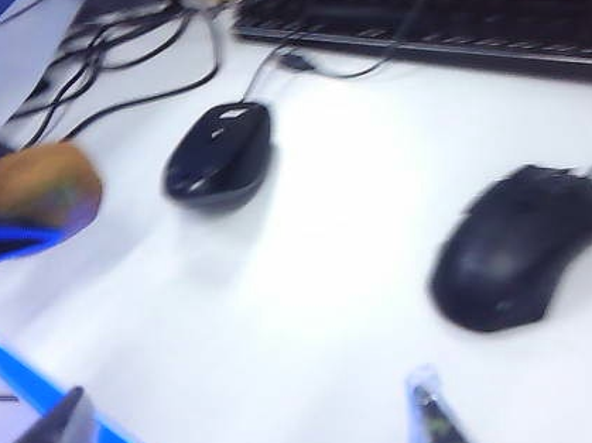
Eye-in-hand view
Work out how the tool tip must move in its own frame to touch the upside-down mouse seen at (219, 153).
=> 5.6 cm to the left; 14.0 cm down; 28.9 cm forward.
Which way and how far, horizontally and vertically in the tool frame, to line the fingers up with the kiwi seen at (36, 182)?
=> 13.5 cm to the left; 10.6 cm down.
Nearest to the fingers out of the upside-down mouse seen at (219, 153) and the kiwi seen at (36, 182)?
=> The kiwi.
